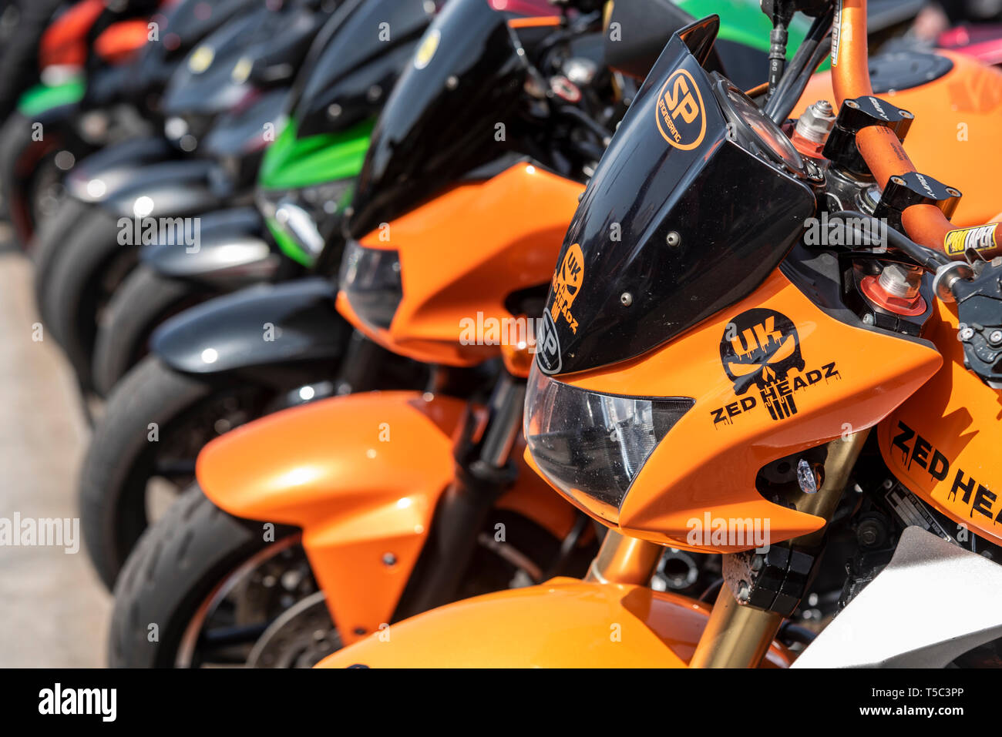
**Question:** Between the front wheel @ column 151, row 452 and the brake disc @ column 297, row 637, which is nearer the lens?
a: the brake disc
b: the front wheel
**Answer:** a

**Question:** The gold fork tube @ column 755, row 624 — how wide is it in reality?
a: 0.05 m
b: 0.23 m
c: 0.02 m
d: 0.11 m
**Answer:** a

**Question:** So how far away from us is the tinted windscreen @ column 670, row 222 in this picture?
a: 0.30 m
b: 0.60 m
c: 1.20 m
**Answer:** c

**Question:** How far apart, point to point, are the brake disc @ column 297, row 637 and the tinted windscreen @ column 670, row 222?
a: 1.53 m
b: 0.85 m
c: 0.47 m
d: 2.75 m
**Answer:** b

